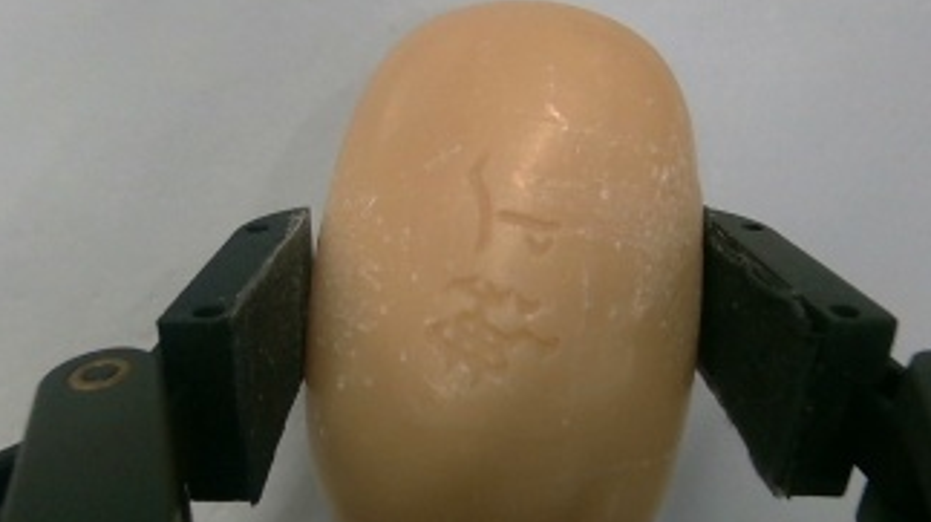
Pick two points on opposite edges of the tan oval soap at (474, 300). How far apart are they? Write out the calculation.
Actual size: about 5.5 cm
Edges: (311, 289), (697, 315)
Size in the image = sqrt((697 - 311)^2 + (315 - 289)^2) = 387 px
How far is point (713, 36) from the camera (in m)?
0.130
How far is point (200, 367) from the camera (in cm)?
7.2
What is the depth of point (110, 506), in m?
0.053
